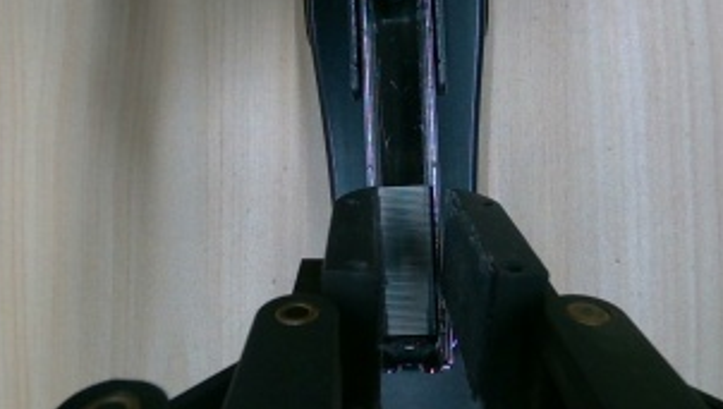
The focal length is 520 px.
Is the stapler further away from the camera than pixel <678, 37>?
no
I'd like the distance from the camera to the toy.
I don't see any toy in this image.
